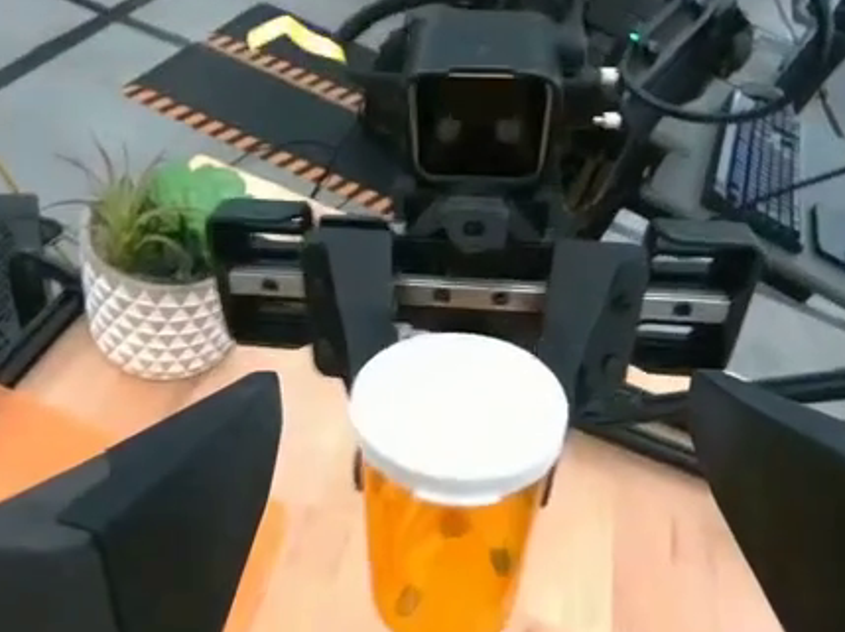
lateral correction for the green plant at (158,286): left
the bottle at (455,473) in-plane fingertip correction (mm; use signs: + is right and down): -6, 14
TCP to the green plant at (158,286) along tool axis (mm): 346
